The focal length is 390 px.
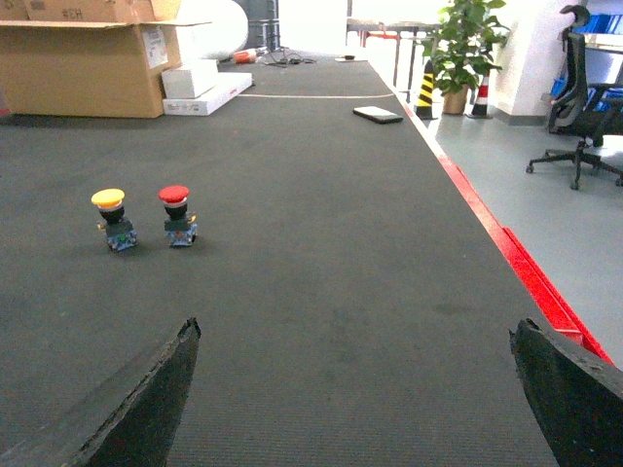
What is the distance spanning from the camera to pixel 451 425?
12.37 inches

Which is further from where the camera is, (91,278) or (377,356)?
(91,278)

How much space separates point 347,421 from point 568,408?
10.33 inches

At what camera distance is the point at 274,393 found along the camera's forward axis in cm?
33.8

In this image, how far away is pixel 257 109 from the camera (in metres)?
1.253

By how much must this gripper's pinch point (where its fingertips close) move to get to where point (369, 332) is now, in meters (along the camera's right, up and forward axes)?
(0.044, -0.070, 0.300)

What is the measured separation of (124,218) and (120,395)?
50.7 cm

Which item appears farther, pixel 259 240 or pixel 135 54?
pixel 135 54

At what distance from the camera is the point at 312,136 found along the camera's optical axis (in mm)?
1002

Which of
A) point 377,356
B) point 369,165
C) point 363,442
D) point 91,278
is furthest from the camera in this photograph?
point 369,165

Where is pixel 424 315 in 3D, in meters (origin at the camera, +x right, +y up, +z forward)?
(0.116, -0.080, 0.424)

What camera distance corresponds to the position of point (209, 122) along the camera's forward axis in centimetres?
111.3

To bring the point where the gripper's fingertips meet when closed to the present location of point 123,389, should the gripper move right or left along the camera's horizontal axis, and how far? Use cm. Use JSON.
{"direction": "left", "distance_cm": 4.5}

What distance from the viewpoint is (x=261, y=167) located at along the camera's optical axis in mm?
815

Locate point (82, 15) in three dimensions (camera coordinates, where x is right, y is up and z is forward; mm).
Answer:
(-628, 609, 1035)

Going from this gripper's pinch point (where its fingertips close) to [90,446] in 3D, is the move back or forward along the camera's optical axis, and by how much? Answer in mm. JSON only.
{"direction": "back", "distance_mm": 40}

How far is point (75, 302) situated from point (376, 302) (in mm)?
338

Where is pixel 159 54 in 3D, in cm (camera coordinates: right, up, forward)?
(-46.4, 55.0, 113.3)

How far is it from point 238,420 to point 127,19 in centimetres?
116.4

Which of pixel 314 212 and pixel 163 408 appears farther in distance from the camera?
pixel 314 212

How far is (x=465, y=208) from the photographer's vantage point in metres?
0.661

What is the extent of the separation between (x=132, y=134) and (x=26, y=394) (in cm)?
82.6

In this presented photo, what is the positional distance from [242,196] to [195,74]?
67.4 centimetres

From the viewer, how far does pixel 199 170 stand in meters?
0.800

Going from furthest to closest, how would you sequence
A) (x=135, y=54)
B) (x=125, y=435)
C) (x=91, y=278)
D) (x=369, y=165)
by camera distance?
1. (x=135, y=54)
2. (x=369, y=165)
3. (x=91, y=278)
4. (x=125, y=435)

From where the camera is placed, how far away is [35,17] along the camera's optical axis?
105.5 cm

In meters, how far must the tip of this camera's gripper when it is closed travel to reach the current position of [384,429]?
0.250
